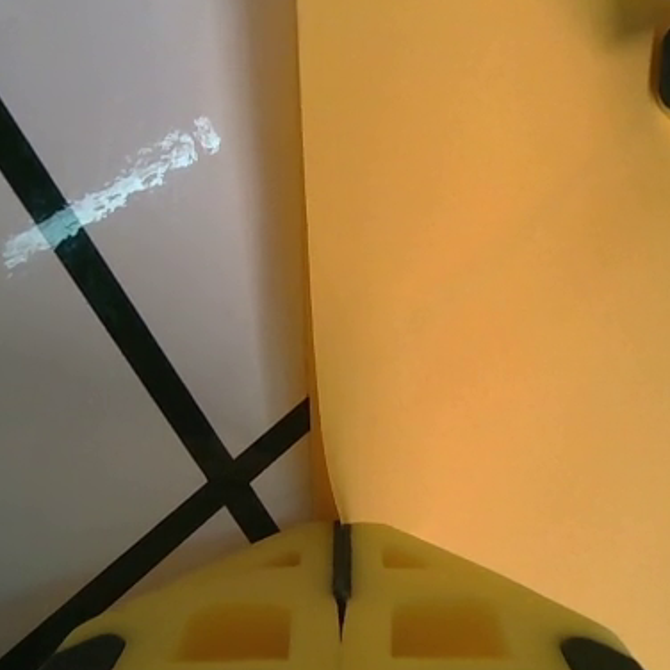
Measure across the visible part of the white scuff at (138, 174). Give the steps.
Actual size ~ 2.7 cm
Opposite edges: (4, 255), (213, 130)
Apparent size = sqrt((213 - 4)**2 + (255 - 130)**2) = 244 px
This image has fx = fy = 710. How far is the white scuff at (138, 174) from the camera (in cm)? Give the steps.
Depth = focal length * actual size / apparent size = 710 * 2.7 / 244 = 7.9 cm
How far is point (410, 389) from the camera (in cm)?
10.1
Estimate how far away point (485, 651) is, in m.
0.07
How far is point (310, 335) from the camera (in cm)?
9.1
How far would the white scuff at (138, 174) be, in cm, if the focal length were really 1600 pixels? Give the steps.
Depth = focal length * actual size / apparent size = 1600 * 2.7 / 244 = 17.7 cm
